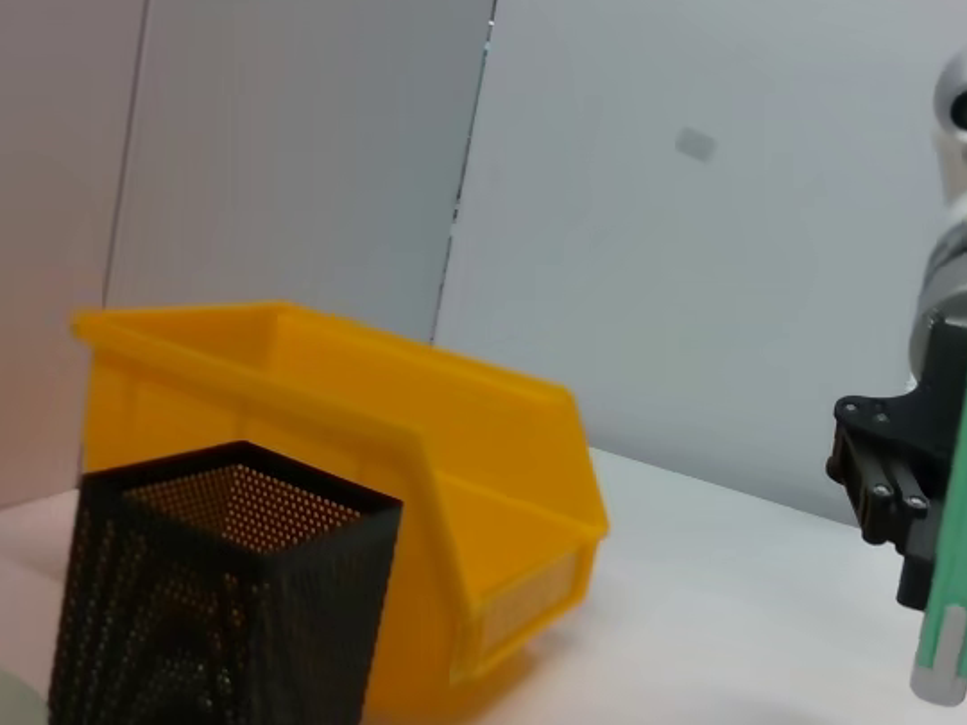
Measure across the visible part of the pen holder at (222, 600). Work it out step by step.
Actual size ~ 9.9 cm
Edges: (65, 583), (389, 583)
Size in the image = 389 - 65 = 324 px
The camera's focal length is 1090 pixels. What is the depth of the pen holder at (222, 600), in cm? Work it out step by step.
Depth = focal length * actual size / size in the image = 1090 * 9.9 / 324 = 33.3 cm
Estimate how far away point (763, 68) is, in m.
0.886
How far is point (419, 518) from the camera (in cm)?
41.8
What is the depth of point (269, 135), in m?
0.698
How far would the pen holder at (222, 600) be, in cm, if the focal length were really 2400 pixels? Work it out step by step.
Depth = focal length * actual size / size in the image = 2400 * 9.9 / 324 = 73.3 cm
